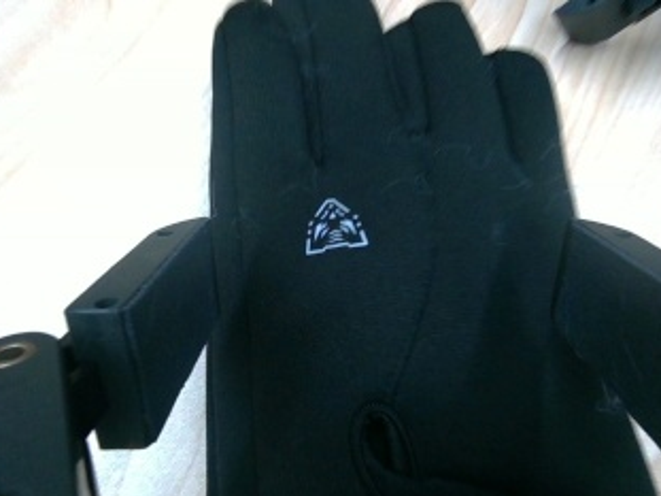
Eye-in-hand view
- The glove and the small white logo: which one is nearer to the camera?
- the glove
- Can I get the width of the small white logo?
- 0.015 m
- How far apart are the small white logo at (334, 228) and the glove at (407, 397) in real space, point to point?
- 0.052 m
